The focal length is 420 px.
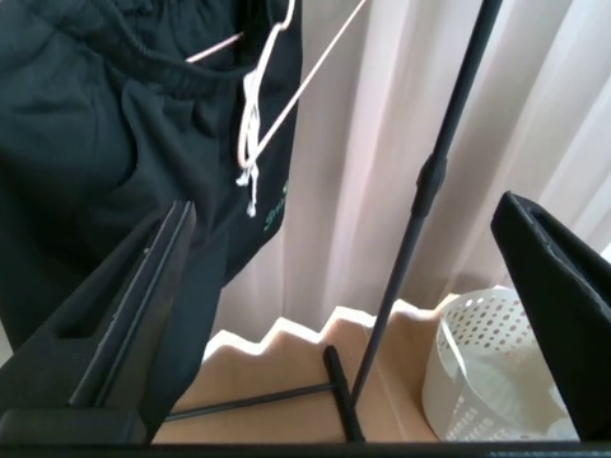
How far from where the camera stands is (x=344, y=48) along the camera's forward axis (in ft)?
2.240

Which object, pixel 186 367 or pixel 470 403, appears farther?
pixel 470 403

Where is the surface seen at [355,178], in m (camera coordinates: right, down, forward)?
(0.105, -0.106, 0.873)

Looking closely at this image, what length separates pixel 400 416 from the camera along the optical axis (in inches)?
45.41

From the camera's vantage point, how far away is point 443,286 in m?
1.168

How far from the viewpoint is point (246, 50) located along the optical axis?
18.54 inches

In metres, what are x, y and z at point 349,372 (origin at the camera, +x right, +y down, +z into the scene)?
(0.130, 0.425, 1.228)

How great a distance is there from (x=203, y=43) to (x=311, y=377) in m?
1.004

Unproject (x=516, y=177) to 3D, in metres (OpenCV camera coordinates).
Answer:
(0.460, -0.113, 0.896)

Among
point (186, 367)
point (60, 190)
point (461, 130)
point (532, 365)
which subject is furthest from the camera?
point (532, 365)

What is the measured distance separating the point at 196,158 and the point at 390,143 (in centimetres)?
48.5

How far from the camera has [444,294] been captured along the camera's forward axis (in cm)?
119.4

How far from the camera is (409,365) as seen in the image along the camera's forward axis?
1281 millimetres

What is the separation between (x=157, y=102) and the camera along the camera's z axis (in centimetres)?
36.7

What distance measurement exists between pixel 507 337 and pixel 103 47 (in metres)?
1.161

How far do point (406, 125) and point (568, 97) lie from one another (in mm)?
305

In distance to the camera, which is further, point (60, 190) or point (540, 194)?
point (540, 194)

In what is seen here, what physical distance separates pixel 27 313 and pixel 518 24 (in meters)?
0.790

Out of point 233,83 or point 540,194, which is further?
point 540,194

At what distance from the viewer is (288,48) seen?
1.709 ft

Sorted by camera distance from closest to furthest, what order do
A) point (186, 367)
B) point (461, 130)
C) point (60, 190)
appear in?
point (60, 190) < point (186, 367) < point (461, 130)

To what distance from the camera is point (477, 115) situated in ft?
2.566

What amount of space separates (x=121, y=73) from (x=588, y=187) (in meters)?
0.998
